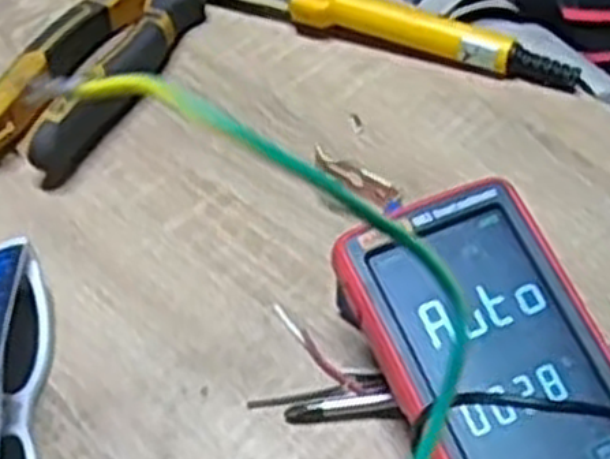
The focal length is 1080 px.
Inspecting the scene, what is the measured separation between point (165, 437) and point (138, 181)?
5.54 inches

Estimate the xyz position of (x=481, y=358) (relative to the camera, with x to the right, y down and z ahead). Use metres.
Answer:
(0.062, 0.045, 0.376)

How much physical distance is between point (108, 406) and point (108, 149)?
14.8 centimetres

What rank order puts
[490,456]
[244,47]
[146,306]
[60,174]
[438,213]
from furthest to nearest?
[244,47] → [60,174] → [146,306] → [438,213] → [490,456]

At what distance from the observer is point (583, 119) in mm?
510

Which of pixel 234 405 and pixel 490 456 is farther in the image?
pixel 234 405

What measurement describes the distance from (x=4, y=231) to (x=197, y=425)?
0.147 metres

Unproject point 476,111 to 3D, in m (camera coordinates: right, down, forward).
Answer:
(0.083, -0.057, 0.519)

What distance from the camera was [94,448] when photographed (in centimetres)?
41.1

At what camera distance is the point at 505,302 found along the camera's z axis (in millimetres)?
383

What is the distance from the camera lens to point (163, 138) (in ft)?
1.720

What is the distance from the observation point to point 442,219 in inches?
15.69

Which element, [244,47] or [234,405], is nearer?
[234,405]

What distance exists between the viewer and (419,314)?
37.9 centimetres

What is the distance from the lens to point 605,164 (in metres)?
0.490

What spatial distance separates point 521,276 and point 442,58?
18.2 centimetres

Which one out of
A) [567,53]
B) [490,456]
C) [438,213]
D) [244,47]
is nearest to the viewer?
[490,456]

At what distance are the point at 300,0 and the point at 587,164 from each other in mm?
171

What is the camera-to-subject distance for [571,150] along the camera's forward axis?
49.7cm

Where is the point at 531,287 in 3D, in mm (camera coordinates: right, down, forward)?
(81, 21, 386)

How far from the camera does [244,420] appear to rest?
41.4 centimetres

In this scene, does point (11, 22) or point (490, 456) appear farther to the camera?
point (11, 22)
